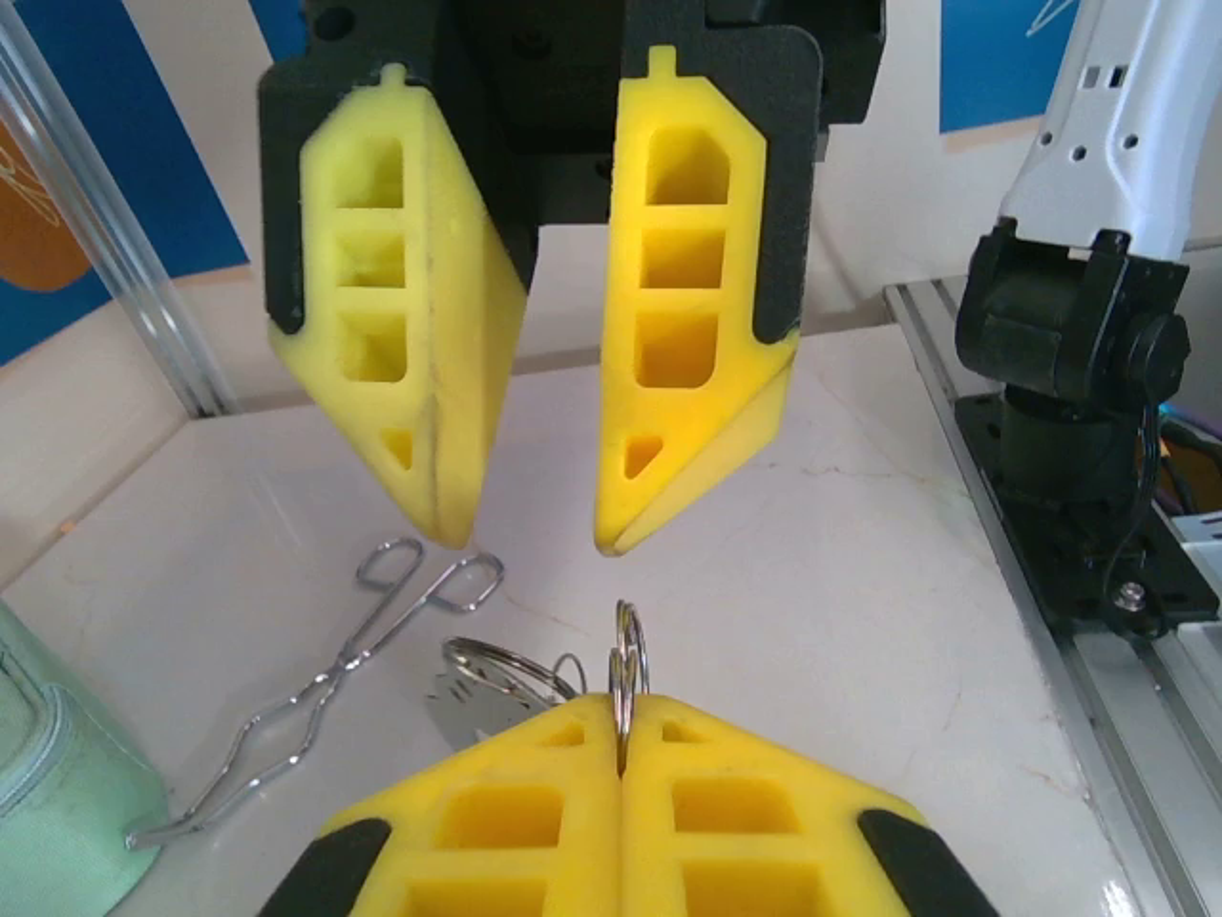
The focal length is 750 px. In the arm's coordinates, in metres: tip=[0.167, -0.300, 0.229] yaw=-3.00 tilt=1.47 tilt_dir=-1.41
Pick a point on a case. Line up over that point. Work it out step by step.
Case: at (37, 805)
Going straight down, the gripper lands: below the image
Offset right in the image ≈ -0.270 m
Offset up in the image ≈ 0.117 m
Image right, in the arm's axes = (cos(yaw), sin(yaw)) = (cos(-3.00), sin(-3.00)) = (-0.990, -0.141)
Image up, in the arm's axes = (-sin(yaw), cos(yaw)) = (0.141, -0.990)
Move = offset right · image right + offset up · image up = -0.270 · (-0.990, -0.141) + 0.117 · (0.141, -0.990) = (0.284, -0.078) m
Target = tip + move = (0.167, -0.300) + (0.284, -0.078) = (0.451, -0.378) m
Distance to move = √(0.284² + (-0.078)²) = 0.295 m
Already lined up (within 0.02 m)? 0.295 ≥ 0.02, so no
